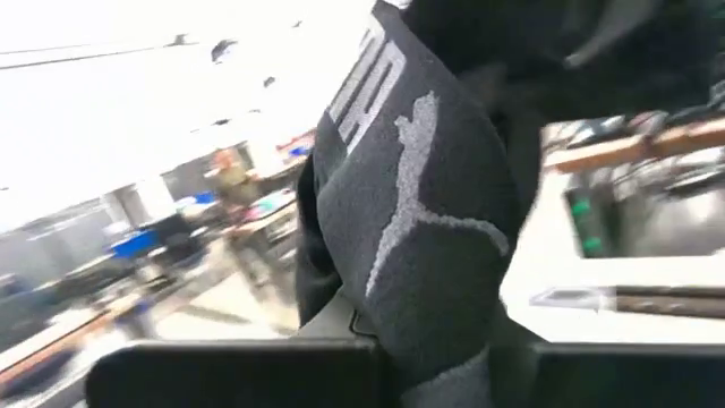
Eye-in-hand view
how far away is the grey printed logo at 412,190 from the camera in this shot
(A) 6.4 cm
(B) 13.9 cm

A

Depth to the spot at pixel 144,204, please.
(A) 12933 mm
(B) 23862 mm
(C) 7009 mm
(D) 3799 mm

D

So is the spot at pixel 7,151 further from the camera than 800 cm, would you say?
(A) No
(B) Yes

A

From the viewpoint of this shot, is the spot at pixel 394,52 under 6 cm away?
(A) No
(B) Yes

A

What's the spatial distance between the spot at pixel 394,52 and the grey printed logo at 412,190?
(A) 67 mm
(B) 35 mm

B

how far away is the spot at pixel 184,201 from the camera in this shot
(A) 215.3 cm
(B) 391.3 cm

B

